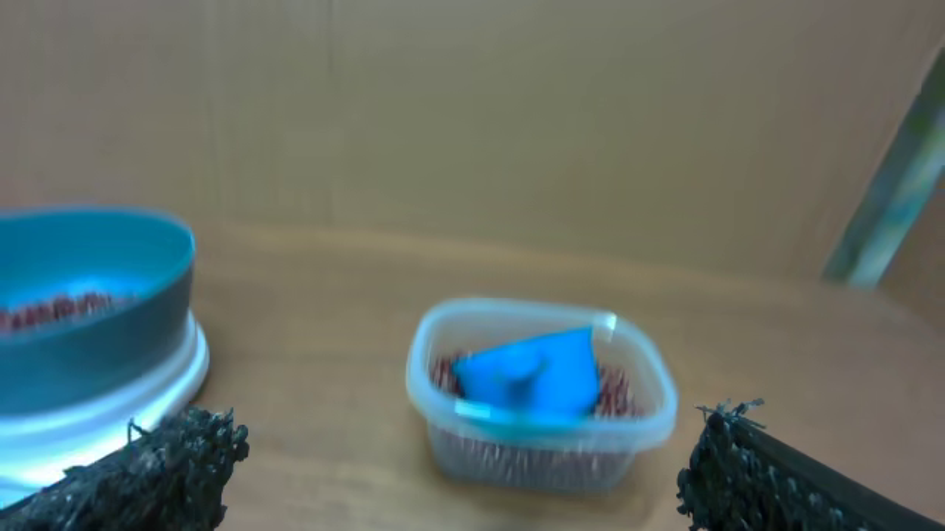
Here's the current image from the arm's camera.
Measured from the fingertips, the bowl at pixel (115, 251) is 38.0 cm away.
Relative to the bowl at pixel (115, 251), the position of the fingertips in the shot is lower.
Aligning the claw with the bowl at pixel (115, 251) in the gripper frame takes 27.0 cm left and 7.1 cm down.
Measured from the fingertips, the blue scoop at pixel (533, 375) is 17.1 cm away.
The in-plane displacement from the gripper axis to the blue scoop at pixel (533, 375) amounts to 3.5 cm right and 9.3 cm down.
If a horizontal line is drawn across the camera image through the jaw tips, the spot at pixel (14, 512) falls below it.
